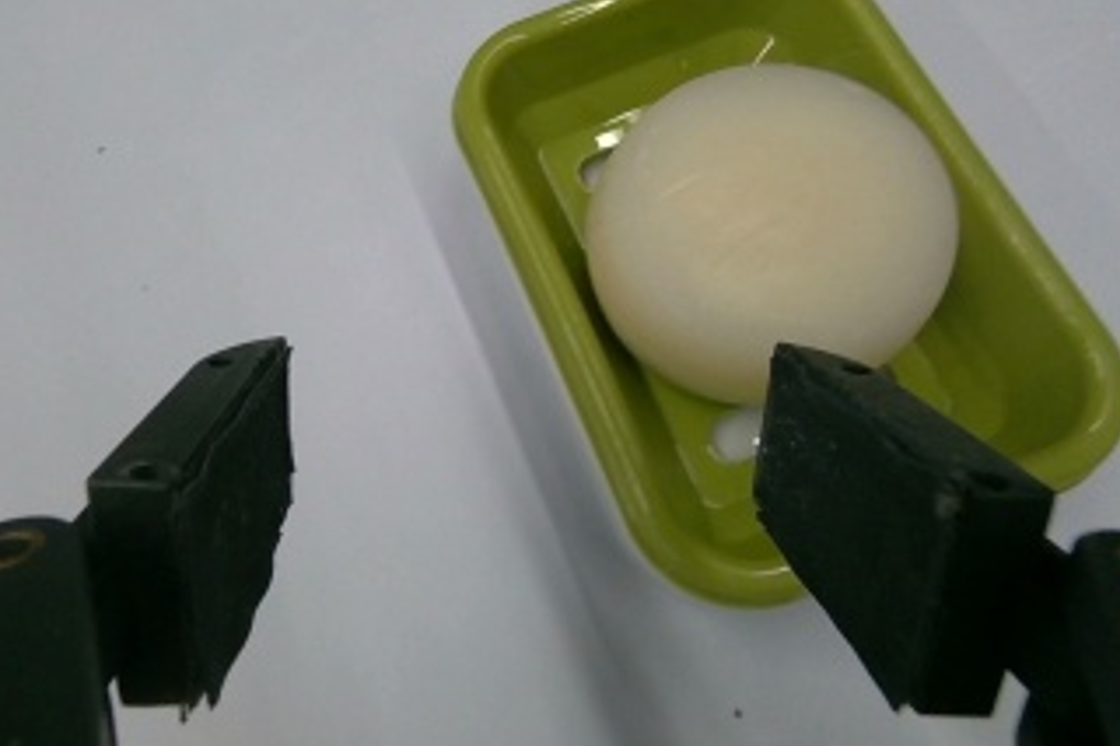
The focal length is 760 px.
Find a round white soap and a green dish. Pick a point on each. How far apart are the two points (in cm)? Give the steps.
Round white soap: at (768, 243), depth: about 13.8 cm
Green dish: at (533, 106), depth: about 18.3 cm
Offset in the image plane: about 5.4 cm
Depth offset = 18.3 - 13.8 = 4.5 cm
Total distance = sqrt(offset in the image plane^2 + depth offset^2) = sqrt(5.4^2 + 4.5^2) = 7.0 cm
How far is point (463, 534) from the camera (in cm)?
17.1
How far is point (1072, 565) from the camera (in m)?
0.063
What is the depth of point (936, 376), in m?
0.164
